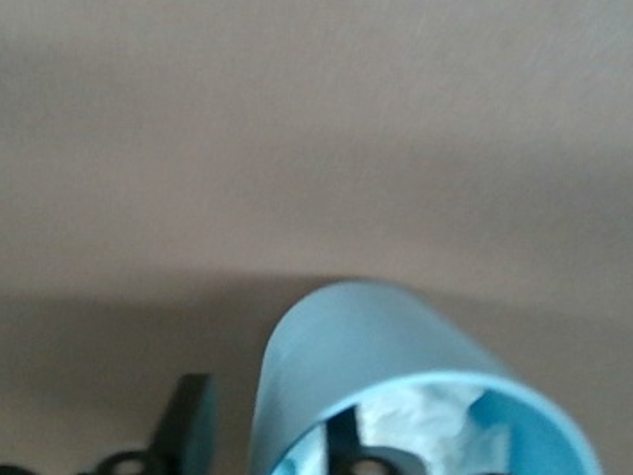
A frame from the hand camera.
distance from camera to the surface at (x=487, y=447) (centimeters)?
18.9 cm
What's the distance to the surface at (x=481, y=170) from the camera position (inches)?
8.1 in
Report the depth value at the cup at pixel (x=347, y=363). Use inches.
6.1 in
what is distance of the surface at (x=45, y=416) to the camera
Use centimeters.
21.3 cm
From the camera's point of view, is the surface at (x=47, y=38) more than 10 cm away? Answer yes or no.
yes
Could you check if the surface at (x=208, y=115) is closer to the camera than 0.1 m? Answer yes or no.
no
